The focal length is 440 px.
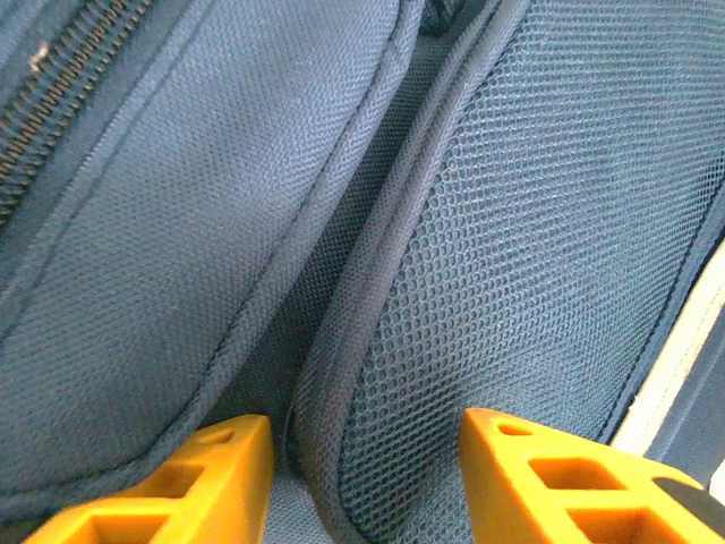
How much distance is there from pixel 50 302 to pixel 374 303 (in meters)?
0.050

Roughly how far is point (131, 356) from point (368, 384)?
40 mm

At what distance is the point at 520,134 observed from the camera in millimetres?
92

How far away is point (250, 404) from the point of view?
89 mm

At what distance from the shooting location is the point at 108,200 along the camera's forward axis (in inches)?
2.48

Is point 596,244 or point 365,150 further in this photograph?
point 596,244

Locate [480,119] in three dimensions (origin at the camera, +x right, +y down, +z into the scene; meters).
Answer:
(0.024, -0.029, 0.085)

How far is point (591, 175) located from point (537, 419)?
63 millimetres

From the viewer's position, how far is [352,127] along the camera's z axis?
0.081m

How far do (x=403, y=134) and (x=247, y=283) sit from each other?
47 millimetres

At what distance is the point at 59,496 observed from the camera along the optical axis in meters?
0.061

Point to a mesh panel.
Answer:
(545,261)

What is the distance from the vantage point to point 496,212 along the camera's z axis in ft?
0.300

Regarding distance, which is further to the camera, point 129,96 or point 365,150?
point 365,150

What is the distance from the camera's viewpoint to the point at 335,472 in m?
0.080

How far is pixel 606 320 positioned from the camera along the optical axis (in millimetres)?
122

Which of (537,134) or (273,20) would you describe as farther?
(537,134)

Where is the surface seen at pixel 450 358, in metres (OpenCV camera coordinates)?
(0.019, 0.018, 0.089)

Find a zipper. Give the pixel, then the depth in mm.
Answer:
(64,103), 61 mm
